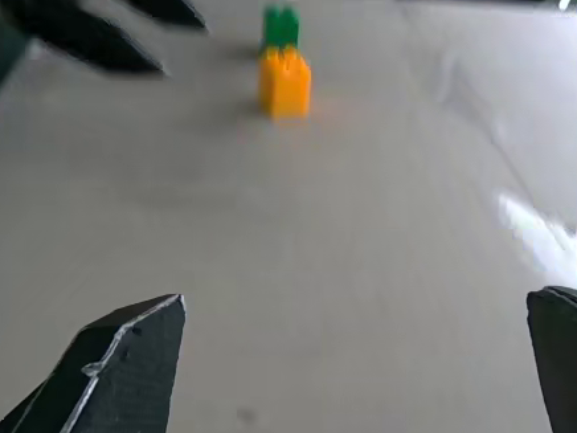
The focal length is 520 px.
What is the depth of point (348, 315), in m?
0.276
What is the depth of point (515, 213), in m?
0.362
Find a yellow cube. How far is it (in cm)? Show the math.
Location: (285, 72)
Opposite edges: (284, 49), (284, 117)
Apparent size = 117 - 49 = 68 px
True size ≈ 5.1 cm
Depth = focal length · true size / apparent size = 520 · 5.1 / 68 = 39.0 cm
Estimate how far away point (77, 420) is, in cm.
6.2
